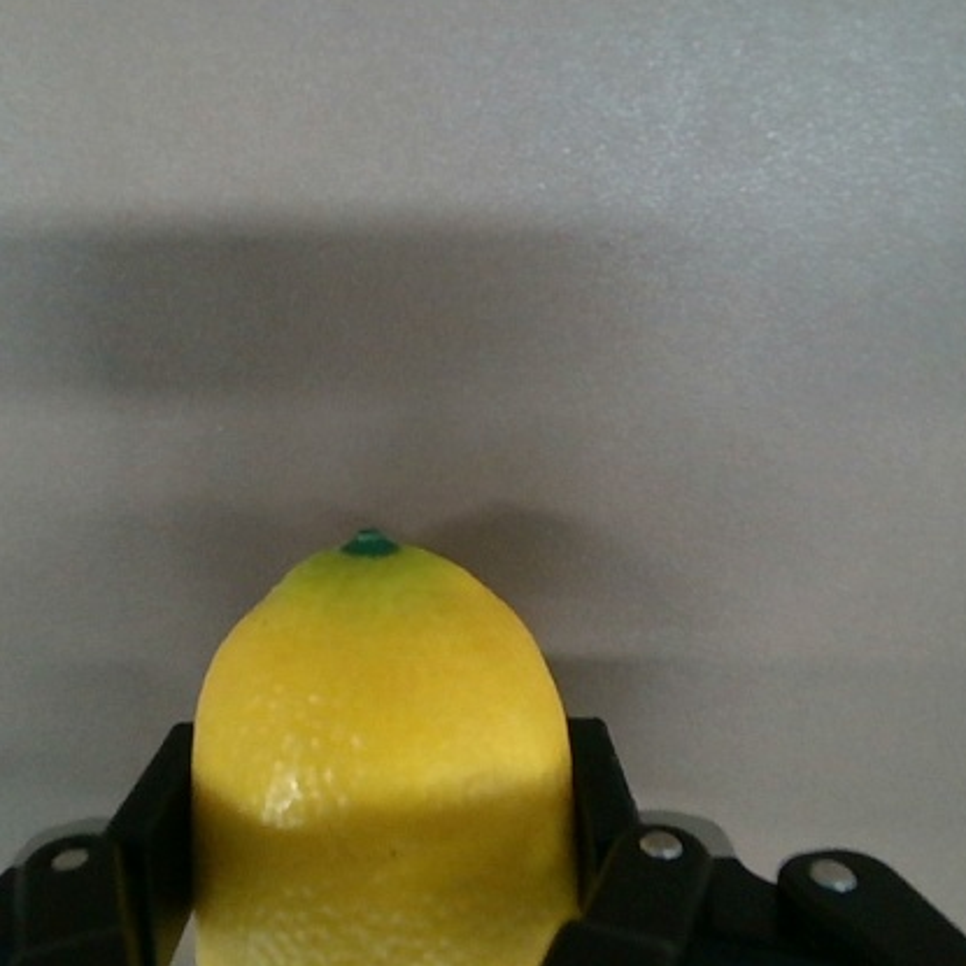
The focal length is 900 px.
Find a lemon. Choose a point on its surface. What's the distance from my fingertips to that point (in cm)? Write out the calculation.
Where the fingertips would meet: pixel (388, 759), depth ≈ 16.4 cm
Lemon: pixel (382, 759), depth ≈ 11.4 cm
Ahead = object depth − fingertip depth = 11.4 − 16.4 = -5.0 cm
Right of the fingertips ≈ 0.3 cm
Down from the fingertips ≈ -1.8 cm
Straight-line distance = √(ahead² + right² + down²) = √((-5.0)² + 0.3² + (-1.8)²) = 5.3 cm
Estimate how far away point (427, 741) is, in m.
0.116
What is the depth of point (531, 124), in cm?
14.9
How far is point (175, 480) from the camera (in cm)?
16.8
